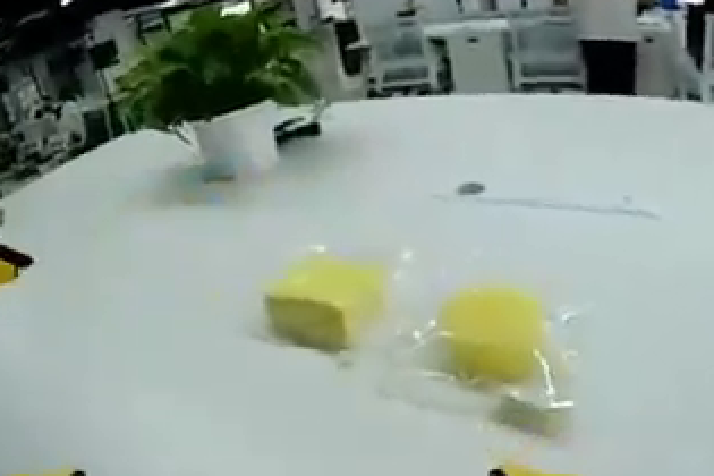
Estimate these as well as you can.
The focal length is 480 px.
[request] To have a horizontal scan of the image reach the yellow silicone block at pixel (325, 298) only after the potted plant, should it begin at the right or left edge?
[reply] left
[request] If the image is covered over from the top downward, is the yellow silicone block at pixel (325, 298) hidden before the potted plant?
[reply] no
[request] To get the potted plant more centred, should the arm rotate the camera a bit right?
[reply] no
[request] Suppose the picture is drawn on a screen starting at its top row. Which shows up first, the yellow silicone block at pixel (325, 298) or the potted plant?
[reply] the potted plant
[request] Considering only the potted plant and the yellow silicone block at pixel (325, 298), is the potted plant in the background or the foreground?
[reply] the background
